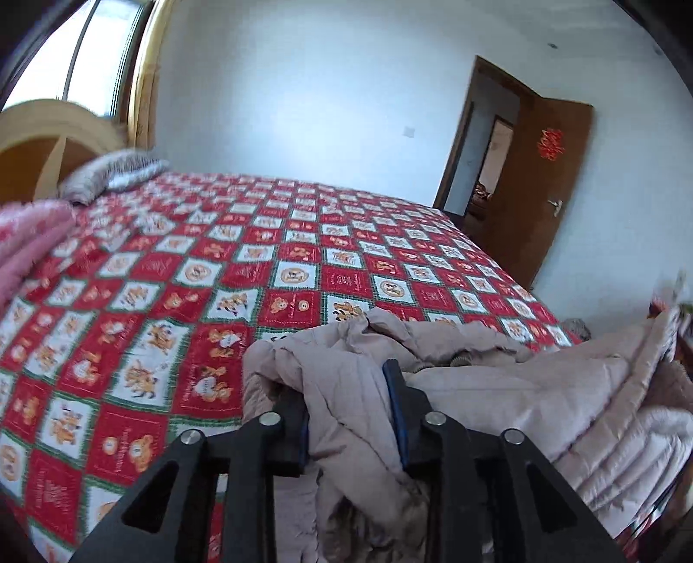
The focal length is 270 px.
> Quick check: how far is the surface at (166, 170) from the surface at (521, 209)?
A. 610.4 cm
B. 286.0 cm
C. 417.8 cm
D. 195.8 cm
B
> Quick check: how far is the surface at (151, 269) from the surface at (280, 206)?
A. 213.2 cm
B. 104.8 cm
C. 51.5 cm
C
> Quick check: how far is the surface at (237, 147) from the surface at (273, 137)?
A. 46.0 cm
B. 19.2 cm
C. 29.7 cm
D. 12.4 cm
C
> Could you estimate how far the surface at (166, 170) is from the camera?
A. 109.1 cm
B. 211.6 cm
A
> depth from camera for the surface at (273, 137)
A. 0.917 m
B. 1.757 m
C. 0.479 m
B
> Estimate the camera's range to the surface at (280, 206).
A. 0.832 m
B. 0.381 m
A
